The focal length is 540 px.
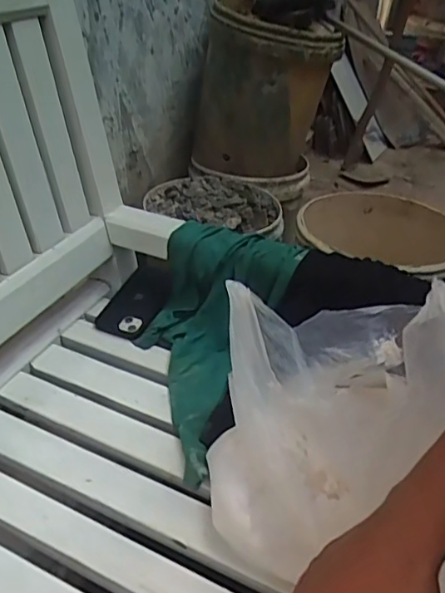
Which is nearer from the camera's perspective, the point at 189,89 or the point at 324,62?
the point at 324,62

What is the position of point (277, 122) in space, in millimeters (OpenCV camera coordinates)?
(131, -417, 1307)

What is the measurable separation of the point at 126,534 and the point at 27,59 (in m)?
0.569

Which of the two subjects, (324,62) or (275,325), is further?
(324,62)

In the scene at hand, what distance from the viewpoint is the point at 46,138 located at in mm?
743

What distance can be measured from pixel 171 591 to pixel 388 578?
0.234m

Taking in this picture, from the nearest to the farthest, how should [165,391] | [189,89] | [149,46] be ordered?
[165,391], [149,46], [189,89]

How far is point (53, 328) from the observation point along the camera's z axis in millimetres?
776

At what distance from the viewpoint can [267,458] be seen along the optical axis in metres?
0.514

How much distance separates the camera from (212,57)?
4.291ft

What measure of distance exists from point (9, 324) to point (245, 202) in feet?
2.229

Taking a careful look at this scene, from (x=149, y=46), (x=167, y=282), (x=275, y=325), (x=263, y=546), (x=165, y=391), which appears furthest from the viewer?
(x=149, y=46)

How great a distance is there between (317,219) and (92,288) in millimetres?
535

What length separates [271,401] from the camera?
20.40 inches

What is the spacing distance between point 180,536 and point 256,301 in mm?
251

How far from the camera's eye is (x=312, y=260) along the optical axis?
0.723 metres

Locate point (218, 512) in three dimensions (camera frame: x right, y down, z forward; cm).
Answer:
(-0.4, 20.7, 51.7)

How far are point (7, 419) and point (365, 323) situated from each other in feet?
1.427

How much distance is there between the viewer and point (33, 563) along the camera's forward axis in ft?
1.668

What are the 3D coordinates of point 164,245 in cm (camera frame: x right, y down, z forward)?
(-8.5, -7.5, 78.5)

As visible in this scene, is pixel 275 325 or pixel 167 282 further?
pixel 167 282

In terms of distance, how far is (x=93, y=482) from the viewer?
1.909 ft

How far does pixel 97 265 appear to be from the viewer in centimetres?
81.2
